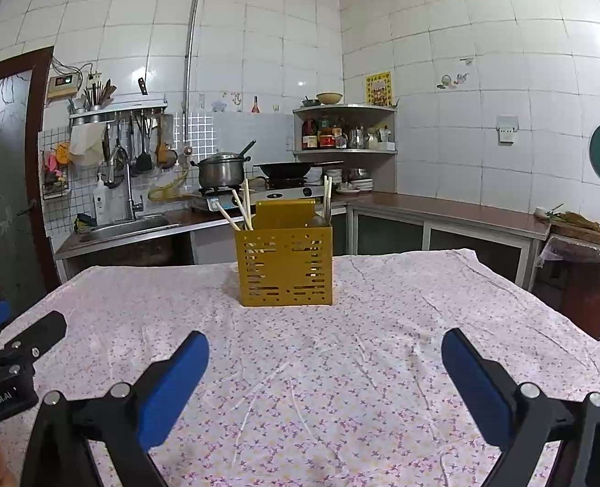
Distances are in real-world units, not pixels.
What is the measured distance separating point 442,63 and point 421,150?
65.5 cm

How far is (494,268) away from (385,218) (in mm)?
636

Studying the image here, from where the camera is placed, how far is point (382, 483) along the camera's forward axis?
15.4 cm

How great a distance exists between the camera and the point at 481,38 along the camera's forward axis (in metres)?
1.146

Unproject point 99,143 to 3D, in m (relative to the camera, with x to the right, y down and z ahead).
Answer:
(-1.050, -0.517, 1.131)

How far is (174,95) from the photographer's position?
4.682 ft

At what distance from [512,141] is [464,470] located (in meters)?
1.717

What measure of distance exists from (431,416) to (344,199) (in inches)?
59.67

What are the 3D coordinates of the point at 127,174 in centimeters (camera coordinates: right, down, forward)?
(-92.0, -36.2, 127.2)

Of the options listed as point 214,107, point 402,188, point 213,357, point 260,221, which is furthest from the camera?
point 402,188

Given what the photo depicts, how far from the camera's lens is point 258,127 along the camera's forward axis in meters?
1.826

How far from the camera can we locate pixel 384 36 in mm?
1714

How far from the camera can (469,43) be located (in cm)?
122.7

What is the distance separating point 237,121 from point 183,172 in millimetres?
497

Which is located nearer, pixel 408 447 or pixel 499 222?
pixel 408 447

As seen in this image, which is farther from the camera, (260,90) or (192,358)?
(260,90)

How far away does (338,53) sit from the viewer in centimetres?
206.7

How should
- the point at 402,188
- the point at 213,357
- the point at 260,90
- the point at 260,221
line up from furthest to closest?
the point at 402,188
the point at 260,90
the point at 260,221
the point at 213,357

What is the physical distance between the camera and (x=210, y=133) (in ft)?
5.350

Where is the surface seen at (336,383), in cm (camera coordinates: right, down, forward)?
(3.8, 15.3, 28.2)

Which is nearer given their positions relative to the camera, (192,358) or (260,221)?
(192,358)

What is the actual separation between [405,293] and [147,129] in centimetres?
154.1

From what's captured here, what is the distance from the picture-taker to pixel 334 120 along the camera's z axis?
6.477 feet
